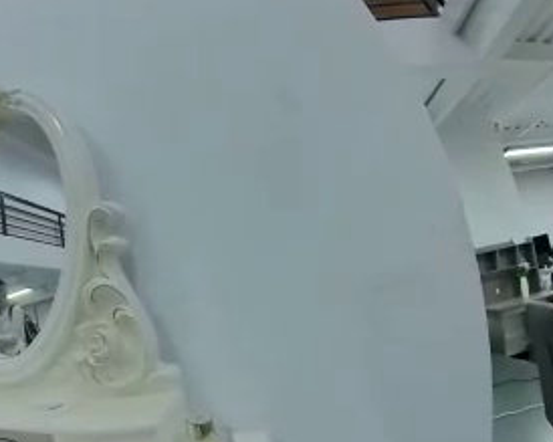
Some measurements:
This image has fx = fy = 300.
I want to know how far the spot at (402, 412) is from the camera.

Approximately 45.0 cm.

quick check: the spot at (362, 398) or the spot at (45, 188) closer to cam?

The spot at (362, 398) is in front.

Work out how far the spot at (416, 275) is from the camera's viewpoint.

It's 50.5 cm away.

